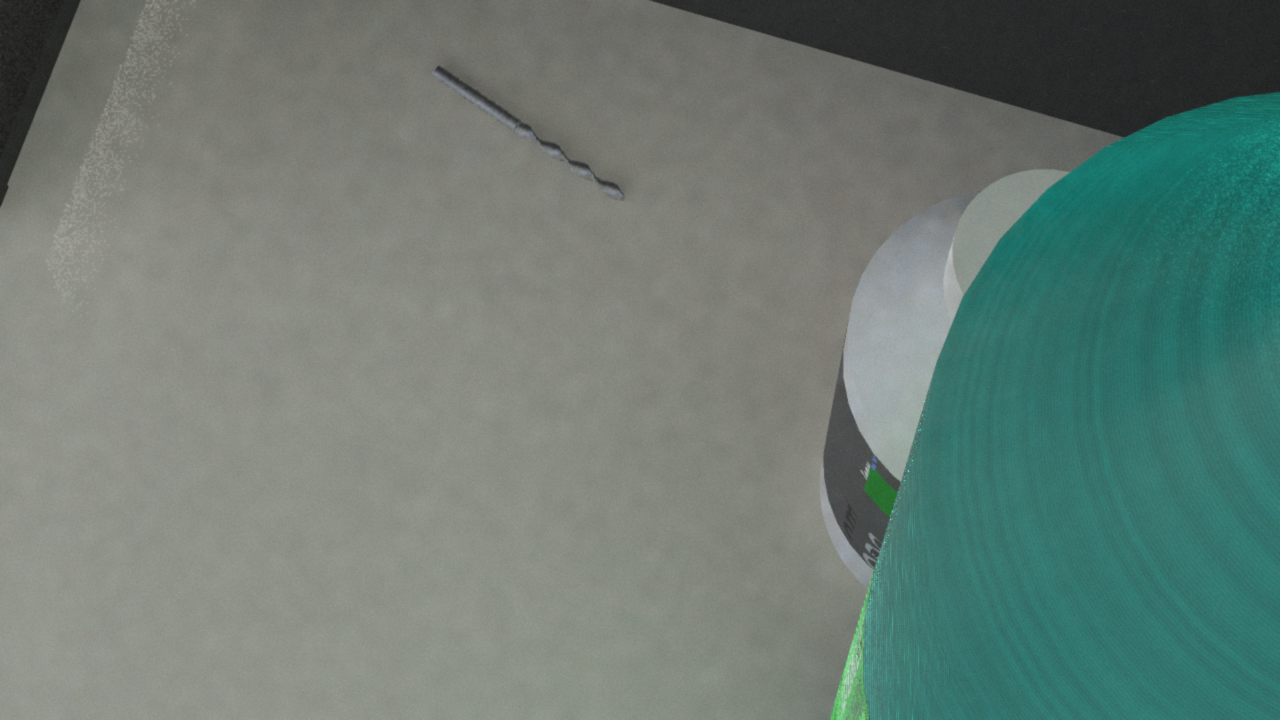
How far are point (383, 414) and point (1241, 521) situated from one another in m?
0.31

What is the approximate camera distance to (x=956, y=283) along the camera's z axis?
1.178 ft

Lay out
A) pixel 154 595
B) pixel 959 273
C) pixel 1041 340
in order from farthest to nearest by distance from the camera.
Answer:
pixel 154 595 > pixel 959 273 > pixel 1041 340

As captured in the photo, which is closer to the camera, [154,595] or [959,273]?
[959,273]

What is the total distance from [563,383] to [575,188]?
4.5 cm

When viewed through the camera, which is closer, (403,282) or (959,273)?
(959,273)

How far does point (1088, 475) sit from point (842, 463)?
221 mm

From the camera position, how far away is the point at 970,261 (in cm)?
35.9

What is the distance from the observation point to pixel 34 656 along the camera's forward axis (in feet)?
1.52

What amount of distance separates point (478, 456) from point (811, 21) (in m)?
0.12

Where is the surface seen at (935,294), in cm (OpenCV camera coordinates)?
(4.8, -1.1, 37.6)

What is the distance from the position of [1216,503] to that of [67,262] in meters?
0.35

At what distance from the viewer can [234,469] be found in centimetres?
47.6

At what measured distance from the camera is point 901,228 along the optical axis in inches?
15.77

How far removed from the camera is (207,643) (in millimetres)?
463

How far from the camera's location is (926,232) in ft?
1.28

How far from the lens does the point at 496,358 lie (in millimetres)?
484

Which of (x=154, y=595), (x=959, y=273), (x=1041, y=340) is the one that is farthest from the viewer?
(x=154, y=595)

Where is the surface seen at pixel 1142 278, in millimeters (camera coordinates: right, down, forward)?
(45, -7, 206)

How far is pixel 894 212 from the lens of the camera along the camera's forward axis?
49.4 cm

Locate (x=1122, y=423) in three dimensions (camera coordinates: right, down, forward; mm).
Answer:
(42, 6, 203)

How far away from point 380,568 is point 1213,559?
292 mm
